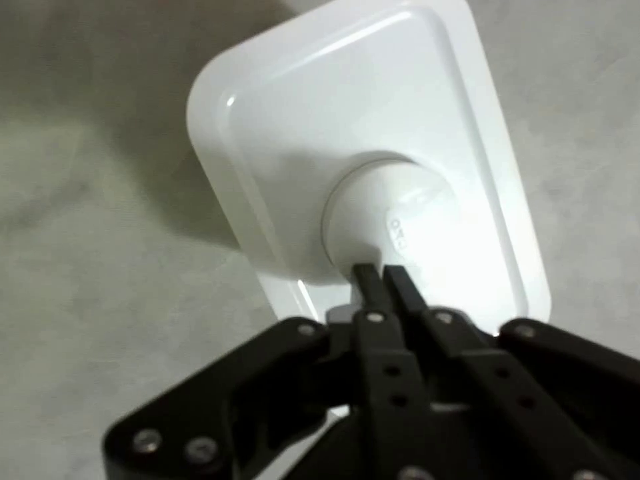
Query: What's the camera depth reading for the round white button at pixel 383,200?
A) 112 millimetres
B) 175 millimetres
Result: B
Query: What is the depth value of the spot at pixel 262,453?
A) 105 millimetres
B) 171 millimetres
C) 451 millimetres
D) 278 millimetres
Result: A
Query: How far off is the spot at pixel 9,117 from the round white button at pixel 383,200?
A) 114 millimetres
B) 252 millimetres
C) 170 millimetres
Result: B
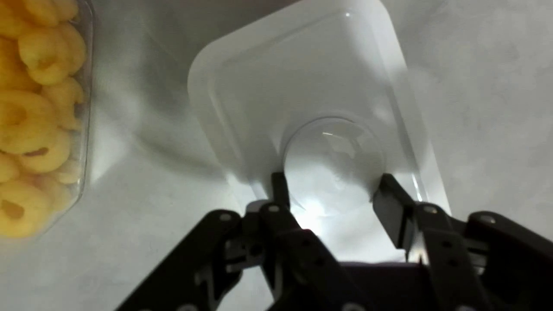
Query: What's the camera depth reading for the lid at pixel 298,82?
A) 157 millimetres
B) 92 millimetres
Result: A
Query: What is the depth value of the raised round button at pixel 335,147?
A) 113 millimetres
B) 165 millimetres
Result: B
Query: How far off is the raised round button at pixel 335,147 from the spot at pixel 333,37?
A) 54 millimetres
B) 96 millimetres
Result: A
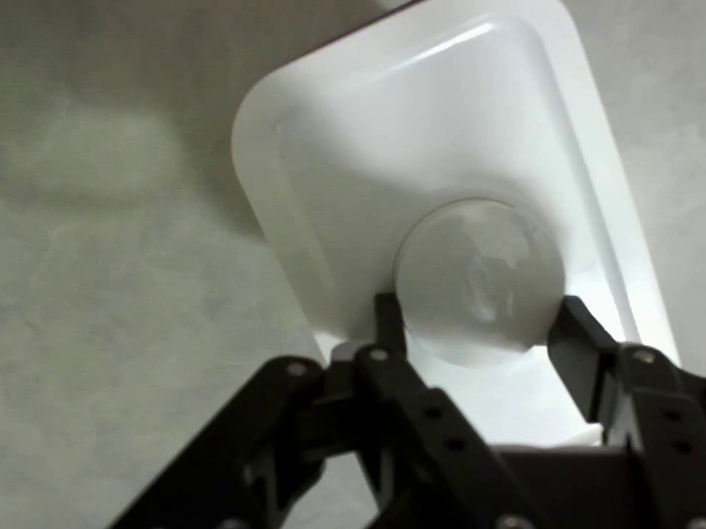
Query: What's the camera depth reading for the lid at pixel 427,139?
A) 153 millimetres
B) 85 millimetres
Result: A
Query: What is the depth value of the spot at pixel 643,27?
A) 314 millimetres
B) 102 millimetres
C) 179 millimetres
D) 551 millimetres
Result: A
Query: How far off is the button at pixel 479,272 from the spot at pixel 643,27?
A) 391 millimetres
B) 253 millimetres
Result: B
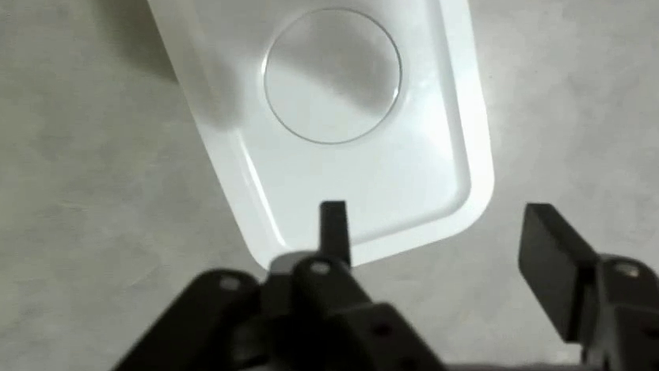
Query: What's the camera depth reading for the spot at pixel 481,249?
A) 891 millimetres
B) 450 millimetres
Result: B
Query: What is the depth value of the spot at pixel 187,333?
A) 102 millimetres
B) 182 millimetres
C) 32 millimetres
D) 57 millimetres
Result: A
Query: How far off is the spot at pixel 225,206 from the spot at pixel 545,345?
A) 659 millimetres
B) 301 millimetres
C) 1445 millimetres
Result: B
